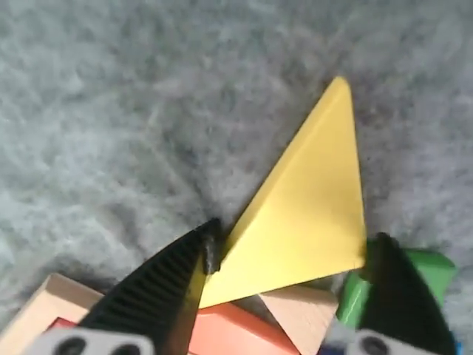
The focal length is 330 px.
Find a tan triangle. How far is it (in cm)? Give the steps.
Pixel: (303, 310)
Opposite edges: (283, 328), (330, 293)
Apparent span = √((330 - 283)² + (328 - 293)²) = 59 px
True span ≈ 2.4 cm
Distance = focal length · true span / apparent span = 330 · 2.4 / 59 = 13.4 cm
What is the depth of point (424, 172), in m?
0.112
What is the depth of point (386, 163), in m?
0.109
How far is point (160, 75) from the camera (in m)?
0.092
